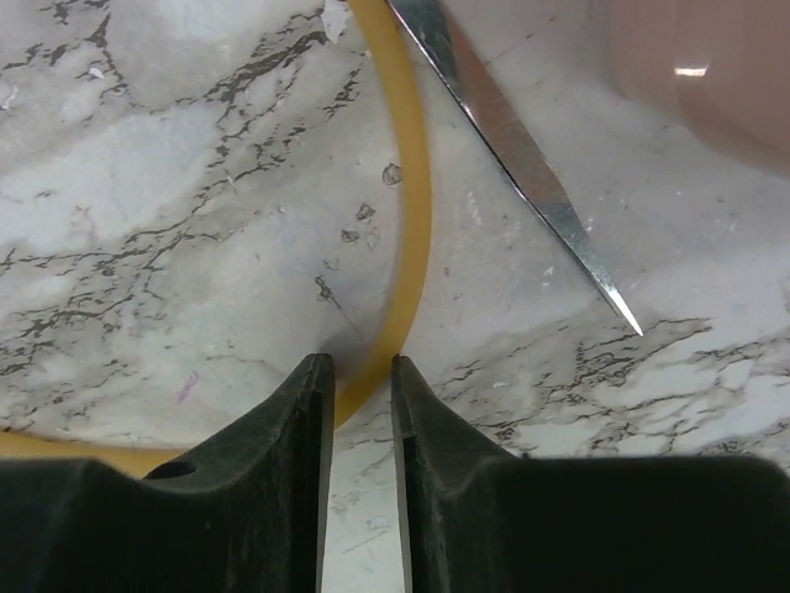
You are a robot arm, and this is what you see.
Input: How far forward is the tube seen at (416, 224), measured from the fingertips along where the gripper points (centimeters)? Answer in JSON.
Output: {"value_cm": 2.2}
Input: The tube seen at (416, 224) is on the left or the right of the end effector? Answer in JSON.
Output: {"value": "right"}
